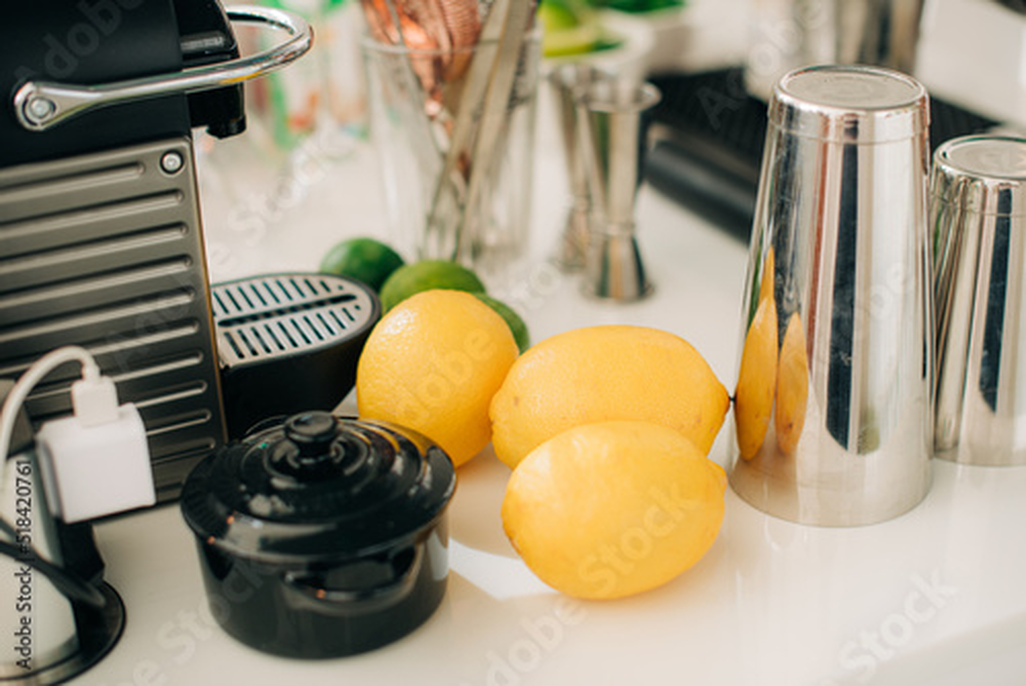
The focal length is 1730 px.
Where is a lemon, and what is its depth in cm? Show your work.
Pixel: (606, 389)
Endpoints: (493, 401), (717, 378)
Size in the image = sqrt((717 - 493)^2 + (401 - 378)^2) = 225 px
True size: about 9.1 cm
Distance = focal length * true size / size in the image = 1730 * 9.1 / 225 = 70.0 cm
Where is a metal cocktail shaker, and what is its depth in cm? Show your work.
Pixel: (840, 305)
Endpoints: (827, 522), (852, 66)
Size in the image = sqrt((852 - 827)^2 + (522 - 66)^2) = 457 px
True size: about 17.9 cm
Distance = focal length * true size / size in the image = 1730 * 17.9 / 457 = 67.8 cm
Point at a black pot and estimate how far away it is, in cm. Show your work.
Pixel: (323, 535)
Endpoints: (200, 549), (444, 518)
Size in the image = sqrt((444 - 200)^2 + (549 - 518)^2) = 246 px
True size: about 9.0 cm
Distance = focal length * true size / size in the image = 1730 * 9.0 / 246 = 63.3 cm
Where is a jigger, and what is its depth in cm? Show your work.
Pixel: (614, 185)
Endpoints: (612, 298), (616, 79)
Size in the image = sqrt((616 - 612)^2 + (298 - 79)^2) = 219 px
True size: about 11.2 cm
Distance = focal length * true size / size in the image = 1730 * 11.2 / 219 = 88.5 cm
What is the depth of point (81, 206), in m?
0.654
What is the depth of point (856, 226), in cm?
66.0
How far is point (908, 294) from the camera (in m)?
0.676
